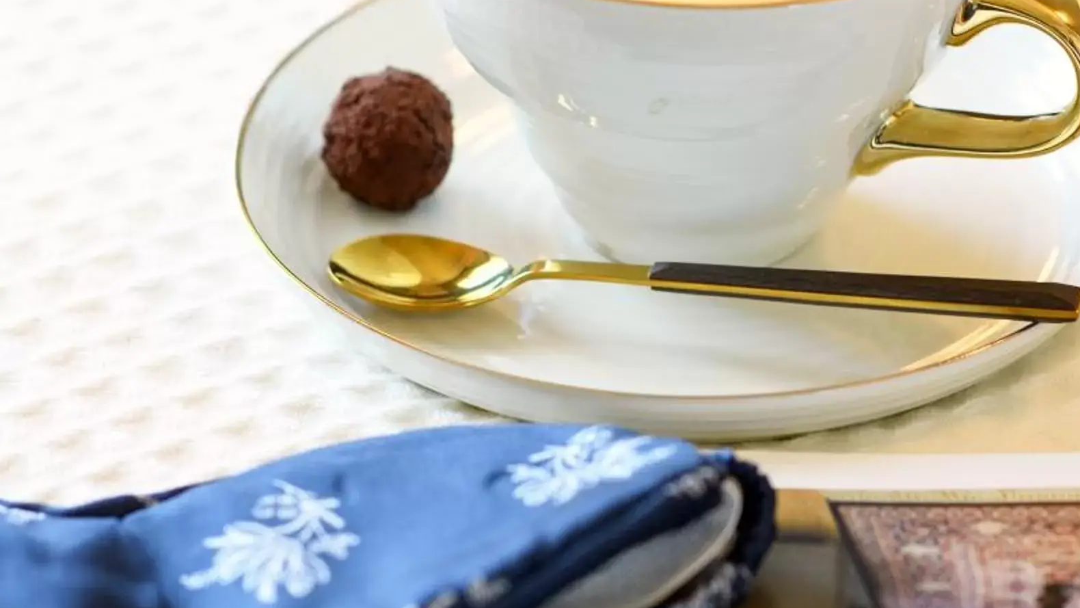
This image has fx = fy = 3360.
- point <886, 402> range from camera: 540 millimeters
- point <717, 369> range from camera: 548 millimeters
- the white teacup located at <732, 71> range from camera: 533 millimeters
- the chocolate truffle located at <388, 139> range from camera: 576 millimeters
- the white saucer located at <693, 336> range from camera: 556 millimeters
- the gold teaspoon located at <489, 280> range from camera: 560 millimeters
